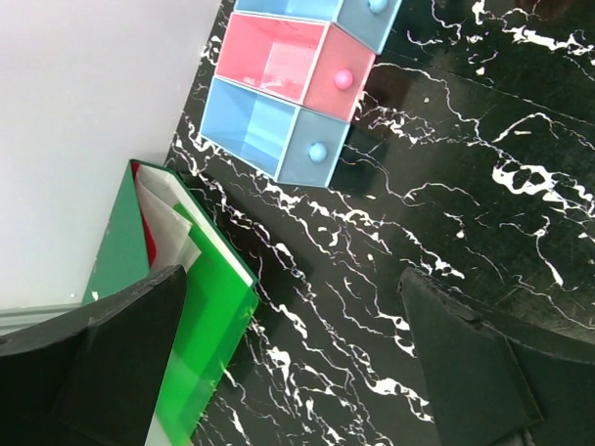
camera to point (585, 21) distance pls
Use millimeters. 268 mm
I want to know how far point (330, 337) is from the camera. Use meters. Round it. 0.40 m
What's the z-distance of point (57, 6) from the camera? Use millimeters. 474 mm
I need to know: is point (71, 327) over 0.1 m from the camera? nope
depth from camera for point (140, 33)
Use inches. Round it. 22 in
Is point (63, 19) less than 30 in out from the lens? yep
